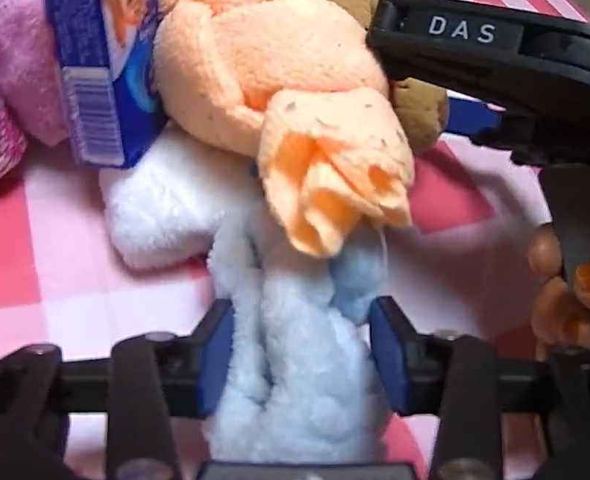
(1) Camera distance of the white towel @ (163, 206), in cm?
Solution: 16.5cm
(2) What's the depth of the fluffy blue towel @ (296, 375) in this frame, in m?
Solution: 0.122m
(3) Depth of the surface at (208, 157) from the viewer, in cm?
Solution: 17.0cm
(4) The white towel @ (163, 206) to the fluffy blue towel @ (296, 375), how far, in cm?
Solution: 7.1cm
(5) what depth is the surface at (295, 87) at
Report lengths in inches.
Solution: 5.6in
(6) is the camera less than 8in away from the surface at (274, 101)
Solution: yes
